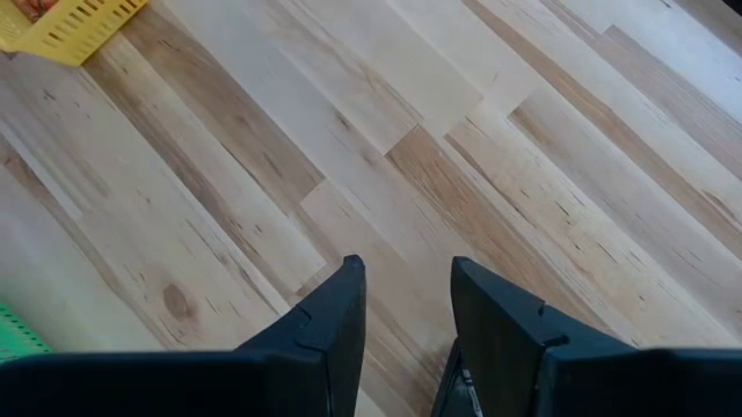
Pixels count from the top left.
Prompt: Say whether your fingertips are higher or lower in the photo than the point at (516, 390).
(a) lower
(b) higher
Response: (b)

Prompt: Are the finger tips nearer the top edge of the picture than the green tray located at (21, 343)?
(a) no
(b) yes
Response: (b)

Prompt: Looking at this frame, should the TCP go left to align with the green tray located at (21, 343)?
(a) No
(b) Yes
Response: (b)

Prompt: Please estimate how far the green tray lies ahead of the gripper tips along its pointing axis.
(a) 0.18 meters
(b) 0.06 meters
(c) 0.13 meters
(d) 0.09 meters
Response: (c)

